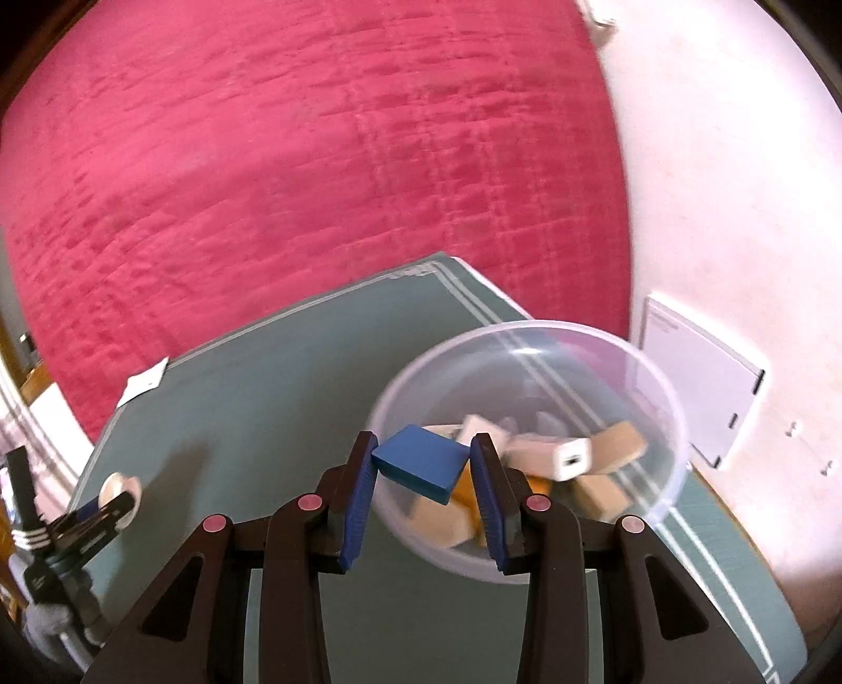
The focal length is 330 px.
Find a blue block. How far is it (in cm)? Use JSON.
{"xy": [421, 462], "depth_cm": 11.0}
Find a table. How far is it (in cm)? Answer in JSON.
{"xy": [274, 379], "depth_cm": 38.6}
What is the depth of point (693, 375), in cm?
60.5
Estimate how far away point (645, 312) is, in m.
0.745
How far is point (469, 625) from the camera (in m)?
0.130
